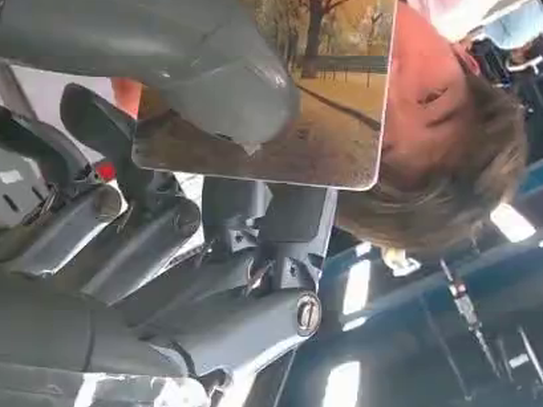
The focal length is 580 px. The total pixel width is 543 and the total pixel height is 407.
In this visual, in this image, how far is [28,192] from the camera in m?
1.32

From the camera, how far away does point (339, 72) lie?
0.387 ft

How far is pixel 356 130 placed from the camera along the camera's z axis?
0.12 m

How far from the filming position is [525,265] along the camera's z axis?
379.3cm

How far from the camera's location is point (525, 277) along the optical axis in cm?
381.4

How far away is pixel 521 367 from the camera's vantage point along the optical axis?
6.559ft

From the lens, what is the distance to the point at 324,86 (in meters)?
0.12
